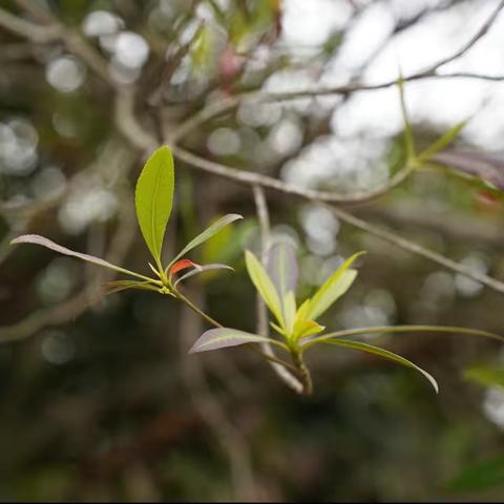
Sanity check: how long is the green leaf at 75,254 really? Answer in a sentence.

I'd say 6.2 cm.

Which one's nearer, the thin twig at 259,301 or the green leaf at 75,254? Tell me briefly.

Looks like the green leaf.

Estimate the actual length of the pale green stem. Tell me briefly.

Approximately 6.5 cm.

